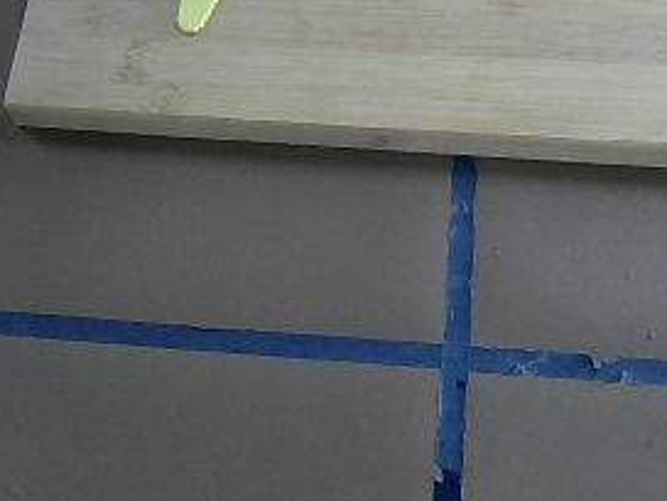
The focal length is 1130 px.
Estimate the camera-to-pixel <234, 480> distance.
41.0 centimetres
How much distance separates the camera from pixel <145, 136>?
46.9 centimetres
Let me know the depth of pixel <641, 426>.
40.6 centimetres
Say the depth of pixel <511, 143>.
44.3 centimetres
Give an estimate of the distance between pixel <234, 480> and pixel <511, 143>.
16.6 centimetres
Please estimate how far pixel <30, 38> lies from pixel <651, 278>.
26.8 centimetres
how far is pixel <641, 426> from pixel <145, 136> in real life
22.6 centimetres
